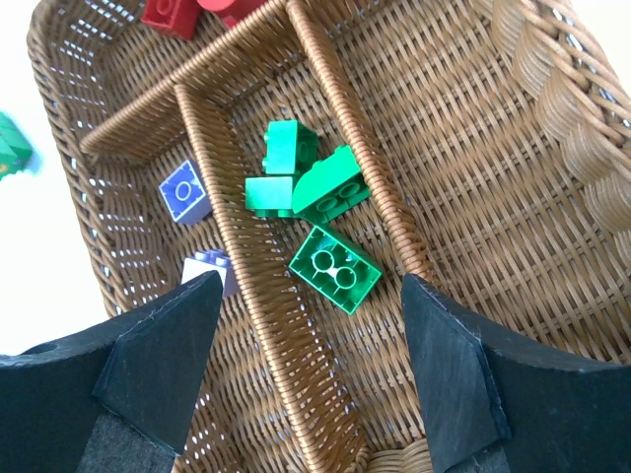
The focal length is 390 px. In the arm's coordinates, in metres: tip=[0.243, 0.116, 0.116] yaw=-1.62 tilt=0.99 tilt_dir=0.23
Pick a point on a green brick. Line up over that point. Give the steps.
Green brick: pixel (329, 261)
Where the gripper would land: (370, 274)
Offset right in the picture ≈ -0.023 m
Offset up in the picture ≈ 0.007 m
Picture right, in the arm's axes = (cos(yaw), sin(yaw)) = (cos(-1.62), sin(-1.62)) = (-0.049, -0.999)
Picture up, in the arm's axes = (-sin(yaw), cos(yaw)) = (0.999, -0.049)
Move = offset right · picture right + offset up · picture up = -0.023 · (-0.049, -0.999) + 0.007 · (0.999, -0.049) = (0.008, 0.023) m
Target = tip + move = (0.243, 0.116) + (0.008, 0.023) = (0.251, 0.139) m
Length of the move = √(0.008² + 0.023²) = 0.024 m
Lined up to begin with (within 0.02 m)? 0.024 ≥ 0.02, so no
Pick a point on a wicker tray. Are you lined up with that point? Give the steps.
Wicker tray: pixel (480, 110)
Where the gripper would land: (370, 274)
Offset right in the picture ≈ 0.062 m
Offset up in the picture ≈ 0.093 m
Picture right, in the arm's axes = (cos(yaw), sin(yaw)) = (cos(-1.62), sin(-1.62)) = (-0.049, -0.999)
Picture up, in the arm's axes = (-sin(yaw), cos(yaw)) = (0.999, -0.049)
Move = offset right · picture right + offset up · picture up = 0.062 · (-0.049, -0.999) + 0.093 · (0.999, -0.049) = (0.090, -0.066) m
Target = tip + move = (0.243, 0.116) + (0.090, -0.066) = (0.333, 0.050) m
Length of the move = √(0.090² + (-0.066)²) = 0.112 m
Lined up (within 0.02 m)? 0.112 ≥ 0.02, so no
